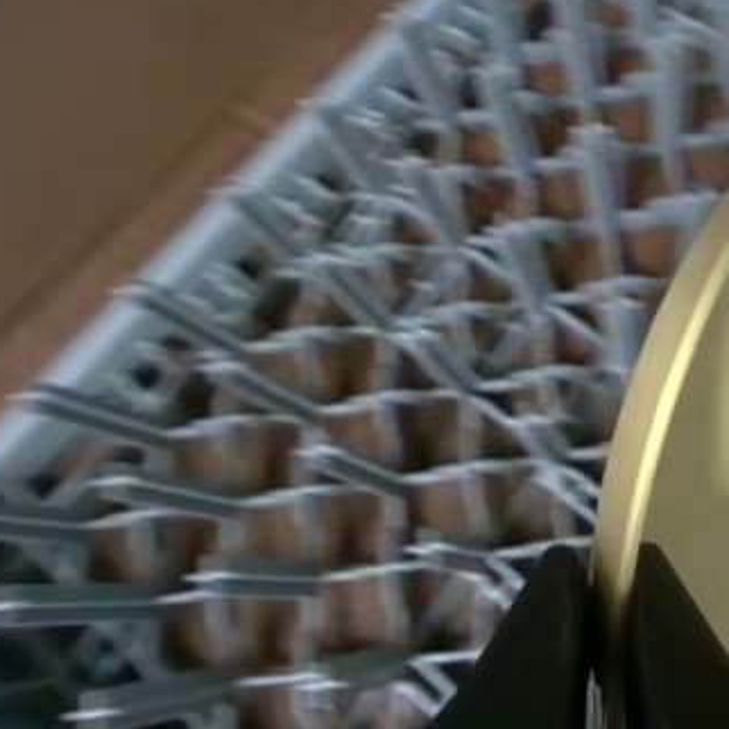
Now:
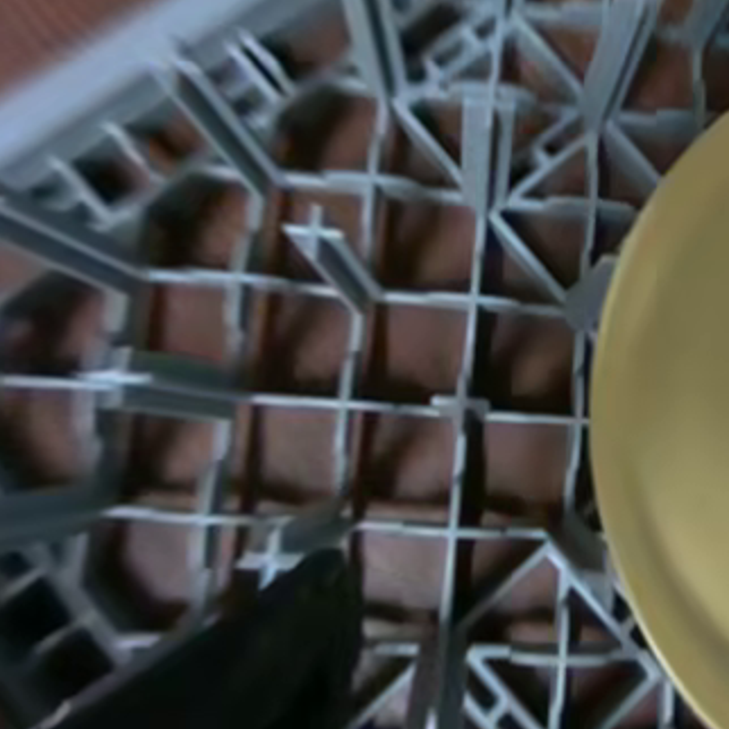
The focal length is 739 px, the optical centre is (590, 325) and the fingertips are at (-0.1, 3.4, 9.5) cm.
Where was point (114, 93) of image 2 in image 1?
[135, 325]
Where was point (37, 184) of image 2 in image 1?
[99, 393]
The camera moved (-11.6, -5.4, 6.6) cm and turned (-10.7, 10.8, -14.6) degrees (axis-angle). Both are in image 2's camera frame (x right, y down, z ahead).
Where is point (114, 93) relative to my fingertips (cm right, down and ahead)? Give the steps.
Match in image 1: (135, 325)
Lens distortion: small
Without the rotation = (135, 325) rotated by (10.7, -10.8, 14.6) degrees = (-68, 17)
Parallax in x = -68 - 114 = -182 px
Pixels from centre = -68 - 590 = -658 px
Depth = (focal length * move right - pixels from centre * move ahead) / parallax = (739 * (-11.6) - (-658) * 6.6) / (-182) = (-8572.4 - (-4342.8)) / (-182) = -4229.6 / (-182) = 23.2 cm
Right of the camera ≈ -15.2 cm
Down from the camera ≈ -7.4 cm
From the fingertips = (right, down, depth) - fingertips = (-15.2, -7.4, 23.2) - (-0.1, 3.4, 9.5) = (-15.1, -10.8, 13.7) cm
Is that point where the fingertips would close? no
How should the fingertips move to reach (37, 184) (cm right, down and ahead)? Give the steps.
Match in image 1: (99, 393)
Lens distortion: small
Without the rotation = (99, 393) rotated by (10.7, -10.8, 14.6) degrees = (-127, 86)
Parallax in x = -127 - 37 = -164 px
Pixels from centre = -127 - 590 = -717 px
Depth = (focal length * move right - pixels from centre * move ahead) / parallax = (739 * (-11.6) - (-717) * 6.6) / (-164) = (-8572.4 - (-4732.2)) / (-164) = -3840.2 / (-164) = 23.4 cm
Right of the camera ≈ -17.8 cm
Down from the camera ≈ -4.5 cm
From the fingertips = (right, down, depth) - fingertips = (-17.8, -4.5, 23.4) - (-0.1, 3.4, 9.5) = (-17.7, -7.9, 13.9) cm
Is that point where the fingertips would close? no
